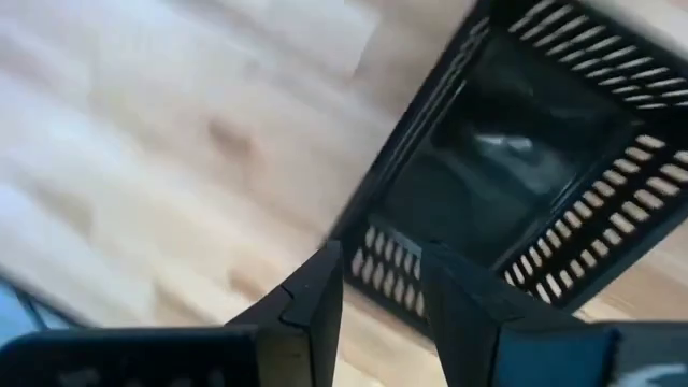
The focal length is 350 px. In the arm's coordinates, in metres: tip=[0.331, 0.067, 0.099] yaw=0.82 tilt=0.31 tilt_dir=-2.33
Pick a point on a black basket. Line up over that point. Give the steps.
Black basket: at (529, 171)
Where the gripper would land: (423, 166)
Error right in the picture ≈ 0.057 m
Error up in the picture ≈ 0.002 m
Picture right, in the arm's axes = (cos(yaw), sin(yaw)) = (cos(0.82), sin(0.82)) = (0.682, 0.731)
Picture up, in the arm's axes = (-sin(yaw), cos(yaw)) = (-0.731, 0.682)
Move = error right × picture right + error up × picture up = 0.057 × (0.682, 0.731) + 0.002 × (-0.731, 0.682) = (0.037, 0.043) m
Goal = tip + move = (0.331, 0.067) + (0.037, 0.043) = (0.368, 0.110) m
Length of the move = √(0.037² + 0.043²) = 0.057 m
Already lined up (within 0.02 m)? 0.057 ≥ 0.02, so no
